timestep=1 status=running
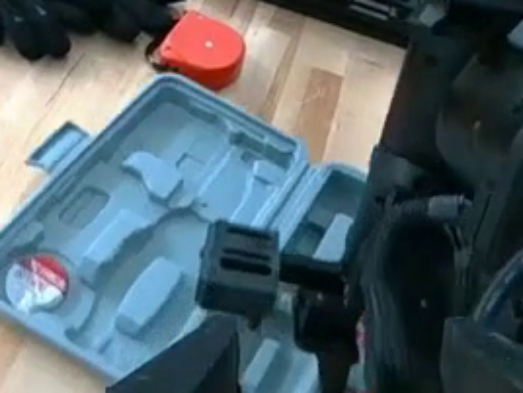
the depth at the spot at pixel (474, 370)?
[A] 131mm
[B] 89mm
[B]
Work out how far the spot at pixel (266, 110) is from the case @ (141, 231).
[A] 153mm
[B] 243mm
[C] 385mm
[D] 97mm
[A]
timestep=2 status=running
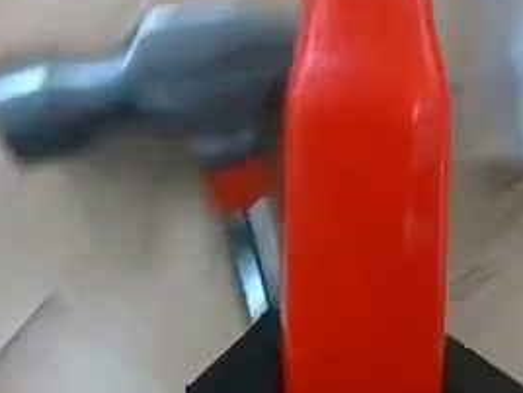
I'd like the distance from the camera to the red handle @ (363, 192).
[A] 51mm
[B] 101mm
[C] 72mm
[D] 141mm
[C]
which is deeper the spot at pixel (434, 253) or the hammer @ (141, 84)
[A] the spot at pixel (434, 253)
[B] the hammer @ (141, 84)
[B]
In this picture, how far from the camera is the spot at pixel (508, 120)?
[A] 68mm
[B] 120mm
[B]
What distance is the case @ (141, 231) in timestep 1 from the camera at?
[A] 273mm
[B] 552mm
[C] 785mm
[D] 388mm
[D]
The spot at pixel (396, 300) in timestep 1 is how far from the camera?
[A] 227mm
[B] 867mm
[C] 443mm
[A]
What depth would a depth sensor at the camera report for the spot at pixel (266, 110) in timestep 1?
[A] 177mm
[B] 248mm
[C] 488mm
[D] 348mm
[C]
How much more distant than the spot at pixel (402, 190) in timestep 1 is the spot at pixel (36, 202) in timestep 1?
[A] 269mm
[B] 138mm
[B]
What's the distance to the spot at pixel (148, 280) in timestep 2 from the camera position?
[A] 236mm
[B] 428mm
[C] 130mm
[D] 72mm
[C]
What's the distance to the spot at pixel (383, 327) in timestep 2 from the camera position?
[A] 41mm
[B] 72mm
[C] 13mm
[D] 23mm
[B]
